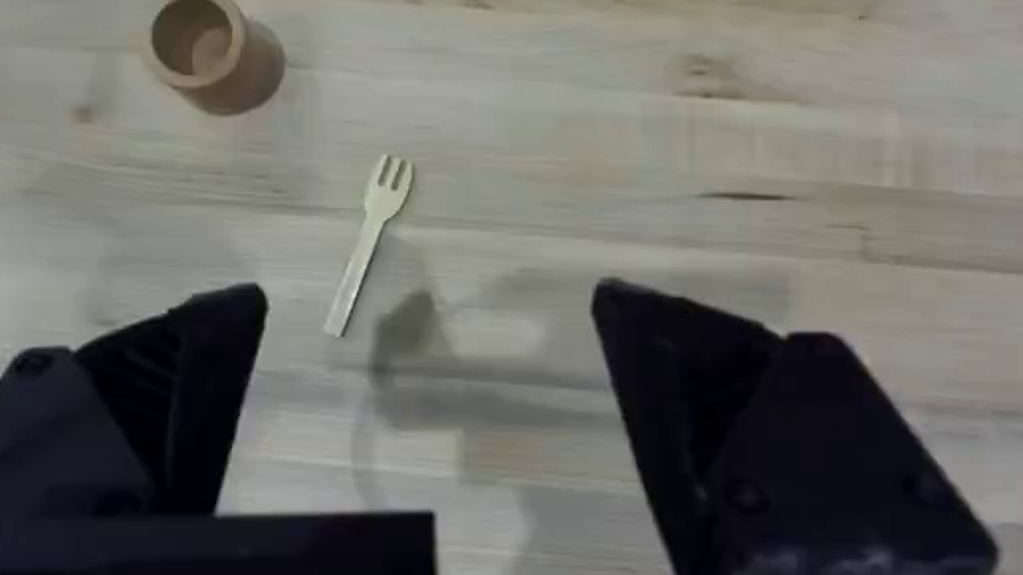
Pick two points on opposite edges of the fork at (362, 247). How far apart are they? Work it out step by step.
Actual size ≈ 11.2 cm
Opposite edges: (326, 332), (400, 159)
Size in the image = sqrt((400 - 326)^2 + (332 - 159)^2) = 188 px
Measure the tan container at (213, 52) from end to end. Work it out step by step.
Actual size ≈ 7.7 cm
Opposite edges: (159, 9), (269, 98)
Size in the image = sqrt((269 - 159)^2 + (98 - 9)^2) = 141 px
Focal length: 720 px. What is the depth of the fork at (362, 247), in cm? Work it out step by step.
Distance = focal length * actual size / size in the image = 720 * 11.2 / 188 = 42.9 cm
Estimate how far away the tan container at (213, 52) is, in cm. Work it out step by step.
Distance = focal length * actual size / size in the image = 720 * 7.7 / 141 = 39.3 cm
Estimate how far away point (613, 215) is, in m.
0.430
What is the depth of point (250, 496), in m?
0.425
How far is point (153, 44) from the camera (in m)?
0.392
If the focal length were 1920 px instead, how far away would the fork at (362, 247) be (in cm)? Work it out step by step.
Distance = focal length * actual size / size in the image = 1920 * 11.2 / 188 = 114.4 cm
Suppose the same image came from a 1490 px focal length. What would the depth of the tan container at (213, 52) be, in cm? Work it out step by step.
Distance = focal length * actual size / size in the image = 1490 * 7.7 / 141 = 81.4 cm
